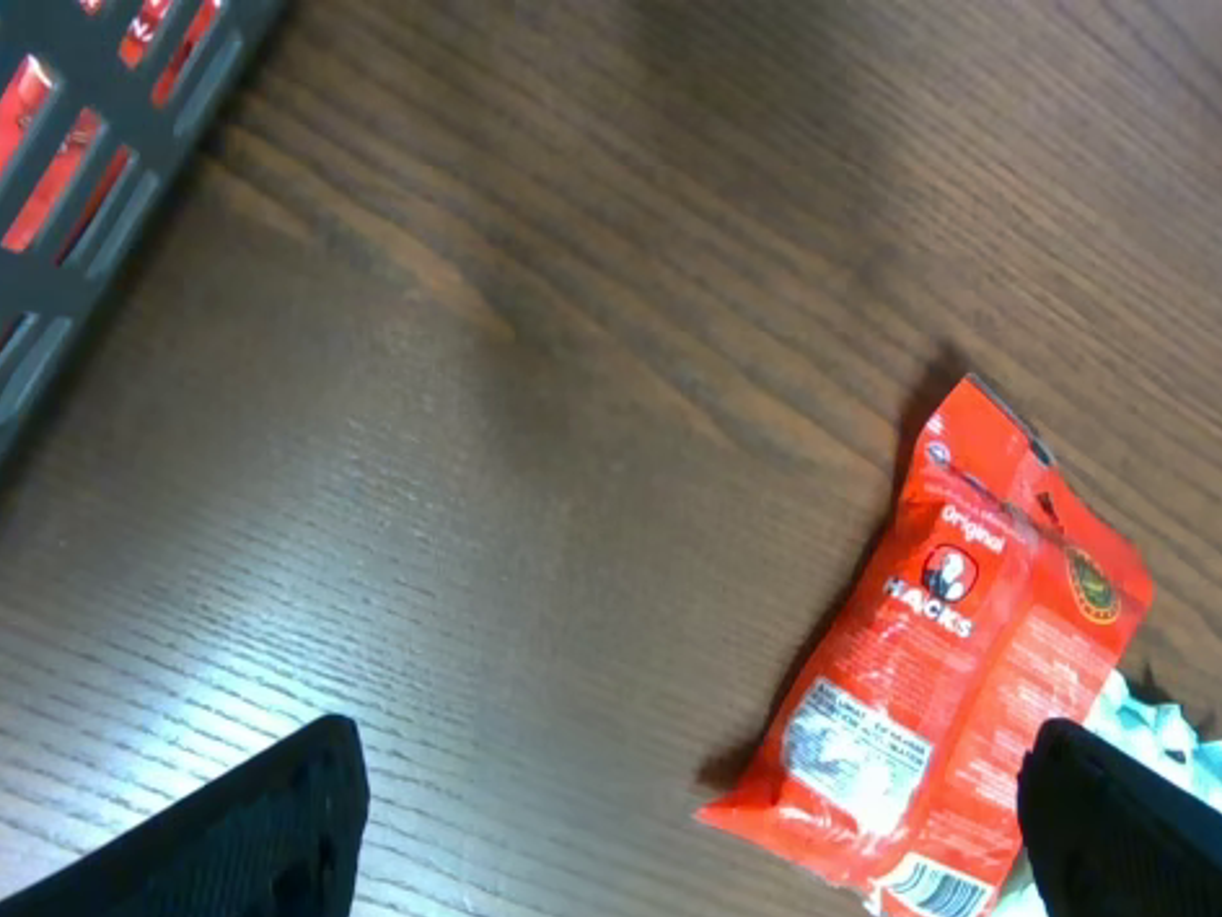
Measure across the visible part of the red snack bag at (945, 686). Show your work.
True size ~ 15.5 cm
Endpoints: (831, 881), (1064, 483)
Size in pixels = sqrt((1064 - 831)**2 + (881 - 483)**2) = 461 px
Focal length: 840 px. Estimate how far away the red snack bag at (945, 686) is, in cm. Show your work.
Depth = focal length * true size / size in pixels = 840 * 15.5 / 461 = 28.2 cm
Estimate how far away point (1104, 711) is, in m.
0.29
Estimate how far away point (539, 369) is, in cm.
25.7
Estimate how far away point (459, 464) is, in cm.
25.2
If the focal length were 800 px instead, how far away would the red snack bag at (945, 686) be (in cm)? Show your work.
Depth = focal length * true size / size in pixels = 800 * 15.5 / 461 = 26.9 cm
